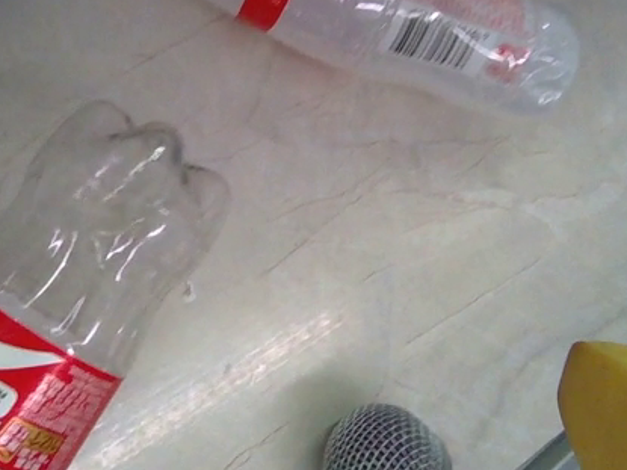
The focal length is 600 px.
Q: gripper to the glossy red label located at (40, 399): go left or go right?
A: Left
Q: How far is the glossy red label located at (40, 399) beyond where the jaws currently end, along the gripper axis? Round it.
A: Approx. 0.04 m
